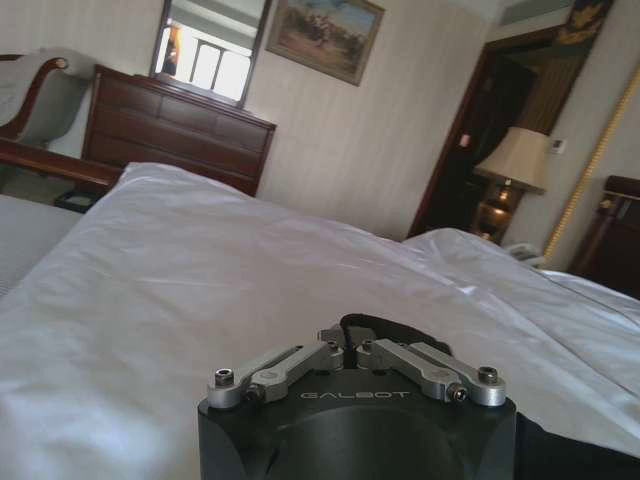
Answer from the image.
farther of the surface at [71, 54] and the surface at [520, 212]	surface at [520, 212]
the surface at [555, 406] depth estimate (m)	0.62
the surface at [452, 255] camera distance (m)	1.48
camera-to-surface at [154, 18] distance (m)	2.73
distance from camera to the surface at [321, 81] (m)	3.18
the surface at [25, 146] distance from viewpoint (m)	1.20
